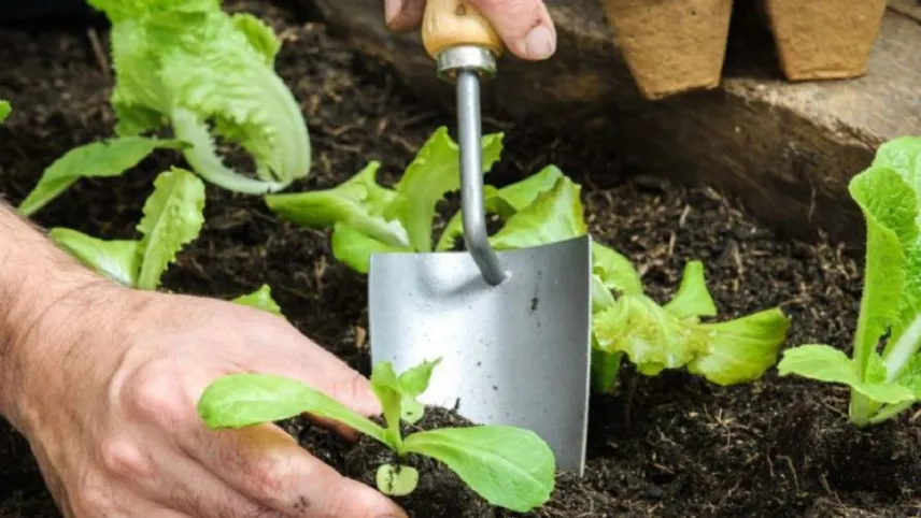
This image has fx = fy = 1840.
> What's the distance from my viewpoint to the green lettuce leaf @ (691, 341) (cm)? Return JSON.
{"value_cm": 74.4}
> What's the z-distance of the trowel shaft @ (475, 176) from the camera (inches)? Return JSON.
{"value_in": 29.1}
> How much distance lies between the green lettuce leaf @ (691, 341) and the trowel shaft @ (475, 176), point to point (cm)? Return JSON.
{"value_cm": 11.0}
